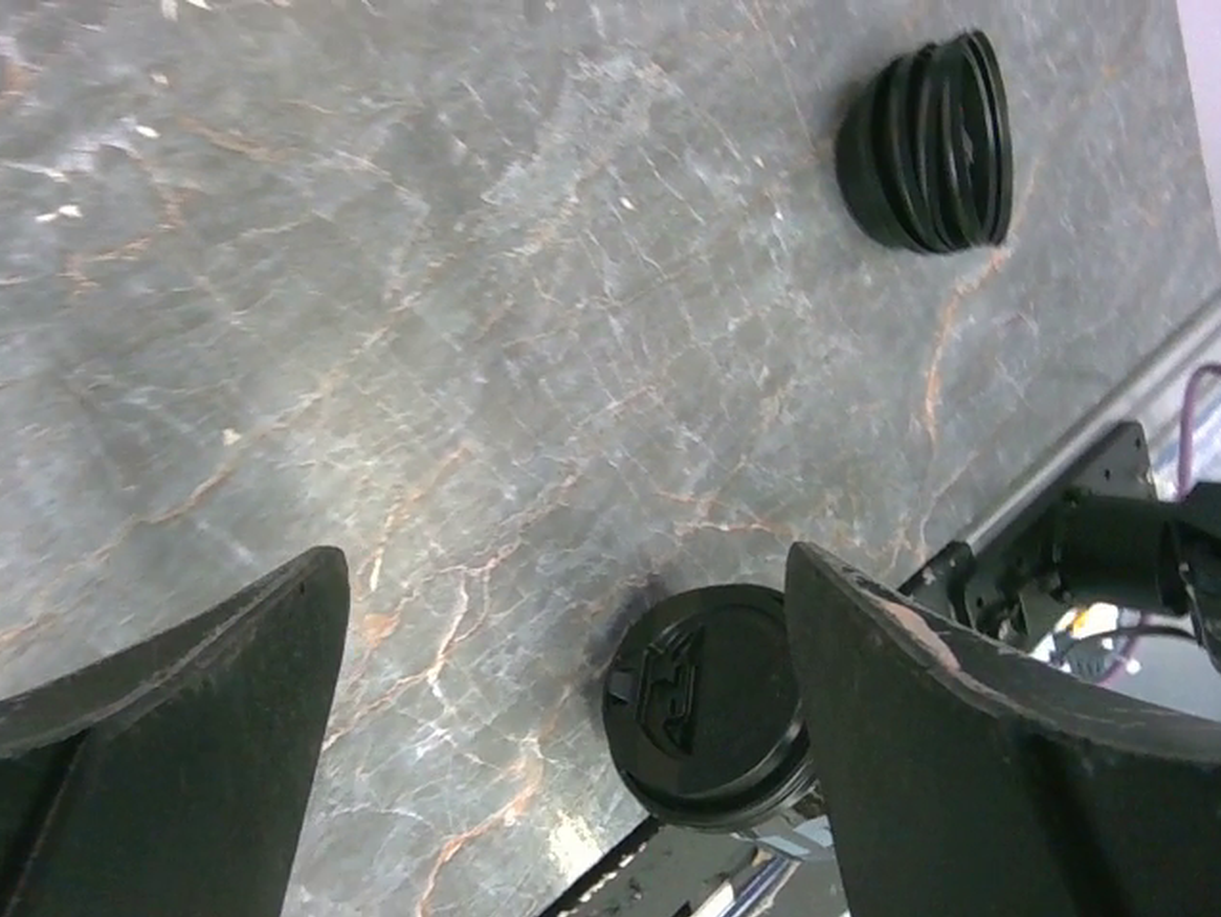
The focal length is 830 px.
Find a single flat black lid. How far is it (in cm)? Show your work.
Pixel: (707, 705)
Endpoints: (679, 594), (726, 832)
Size in the image = sqrt((726 - 679)^2 + (832 - 594)^2) = 243 px
True size ≈ 8.4 cm
Depth = focal length * true size / size in the image = 830 * 8.4 / 243 = 28.7 cm
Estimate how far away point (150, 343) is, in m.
0.237
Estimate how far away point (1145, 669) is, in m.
0.540
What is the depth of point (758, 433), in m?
0.360
